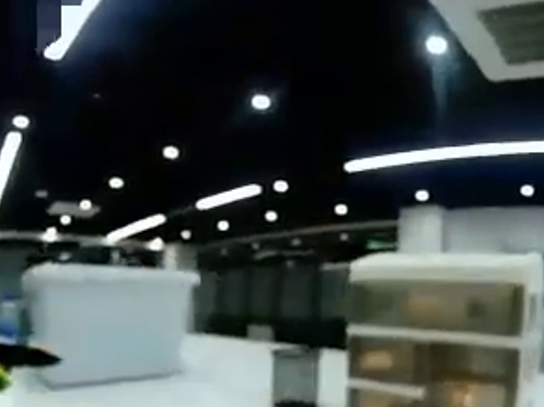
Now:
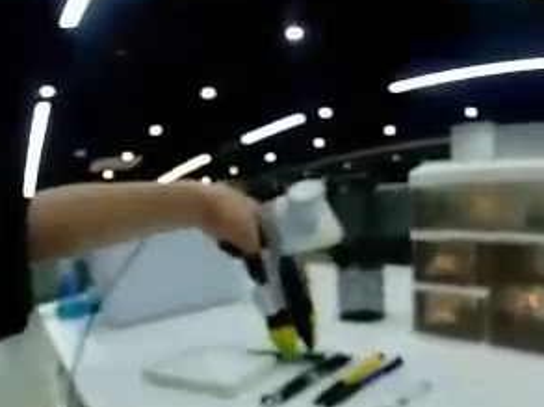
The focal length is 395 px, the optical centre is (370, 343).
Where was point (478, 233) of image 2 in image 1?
[416, 331]
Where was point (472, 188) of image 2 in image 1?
[413, 286]
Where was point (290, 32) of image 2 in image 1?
[257, 101]
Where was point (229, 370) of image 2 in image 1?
out of view
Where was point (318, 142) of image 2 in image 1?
[270, 215]
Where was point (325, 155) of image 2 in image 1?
[276, 229]
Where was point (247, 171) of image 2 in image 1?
[199, 237]
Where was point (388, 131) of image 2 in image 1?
[340, 209]
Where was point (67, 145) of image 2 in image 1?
[31, 184]
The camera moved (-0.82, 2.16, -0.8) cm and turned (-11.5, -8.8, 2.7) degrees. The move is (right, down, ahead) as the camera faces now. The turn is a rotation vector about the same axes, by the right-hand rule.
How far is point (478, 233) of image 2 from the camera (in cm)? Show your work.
Match in image 1: (416, 331)
Lens distortion: too large to triangulate
Depth by eye ≈ 44.4 cm
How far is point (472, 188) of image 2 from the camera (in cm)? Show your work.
Match in image 1: (413, 286)
Lens distortion: too large to triangulate
Depth by eye ≈ 43.1 cm
